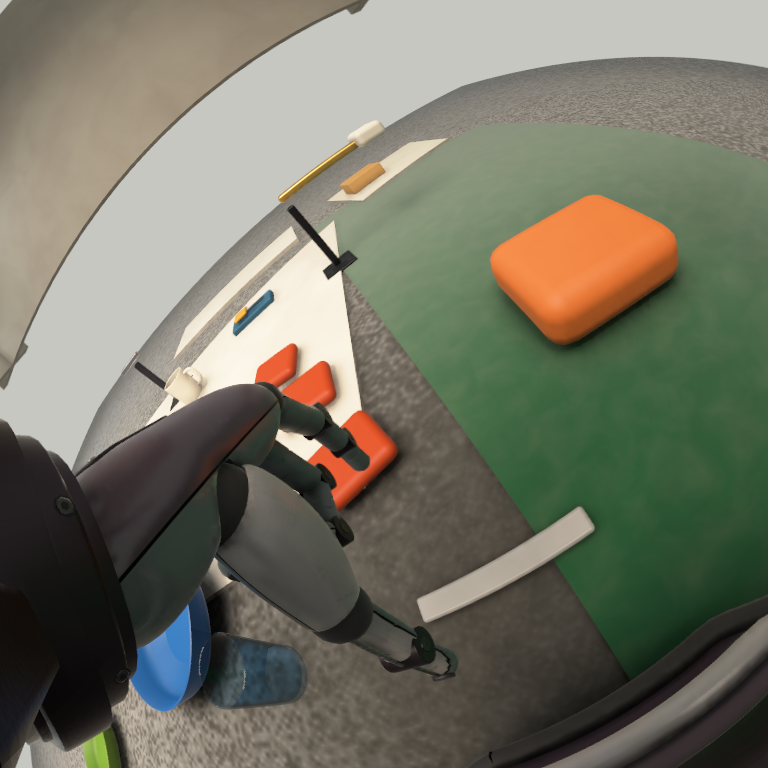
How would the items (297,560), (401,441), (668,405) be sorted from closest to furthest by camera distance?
1. (297,560)
2. (668,405)
3. (401,441)

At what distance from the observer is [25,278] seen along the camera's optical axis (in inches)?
52.73

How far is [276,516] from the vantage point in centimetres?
7.6

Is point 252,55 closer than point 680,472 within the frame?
No

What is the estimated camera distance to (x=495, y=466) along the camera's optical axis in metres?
0.33

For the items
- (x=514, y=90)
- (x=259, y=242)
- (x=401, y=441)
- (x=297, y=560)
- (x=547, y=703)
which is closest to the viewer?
(x=297, y=560)

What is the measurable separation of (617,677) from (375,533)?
296mm

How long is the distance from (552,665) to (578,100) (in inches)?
63.63

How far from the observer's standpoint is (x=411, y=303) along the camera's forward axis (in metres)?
0.59

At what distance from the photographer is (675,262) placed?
284 millimetres

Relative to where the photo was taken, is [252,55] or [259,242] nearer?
[252,55]

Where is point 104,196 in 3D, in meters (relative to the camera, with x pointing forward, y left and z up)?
(1.358, 1.681, 1.128)

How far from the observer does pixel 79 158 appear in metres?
1.14

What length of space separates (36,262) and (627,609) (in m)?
2.93

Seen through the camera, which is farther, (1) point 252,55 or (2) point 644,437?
(1) point 252,55

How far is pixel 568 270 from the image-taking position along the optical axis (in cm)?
32.1

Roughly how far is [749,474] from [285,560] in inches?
14.00

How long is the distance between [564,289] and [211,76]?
2.20 meters

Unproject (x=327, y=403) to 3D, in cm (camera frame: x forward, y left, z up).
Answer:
(53.4, 8.9, -3.1)

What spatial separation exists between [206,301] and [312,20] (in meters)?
1.92

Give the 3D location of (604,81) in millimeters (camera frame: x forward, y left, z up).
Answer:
(895, -1010, 1385)

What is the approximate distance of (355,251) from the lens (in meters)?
0.90

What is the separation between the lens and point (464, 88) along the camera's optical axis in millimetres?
2469
